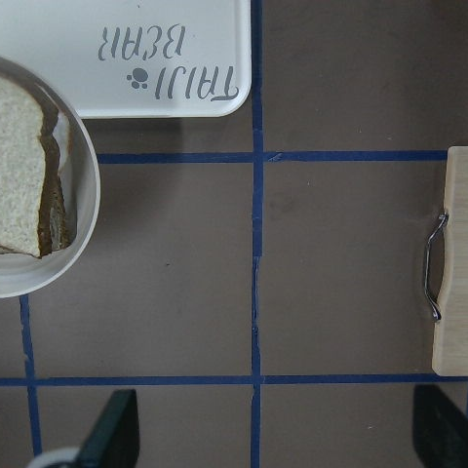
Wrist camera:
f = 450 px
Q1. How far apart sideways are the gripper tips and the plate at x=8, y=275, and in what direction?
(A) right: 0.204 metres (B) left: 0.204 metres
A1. B

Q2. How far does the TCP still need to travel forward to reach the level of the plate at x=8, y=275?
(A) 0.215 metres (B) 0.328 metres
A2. A

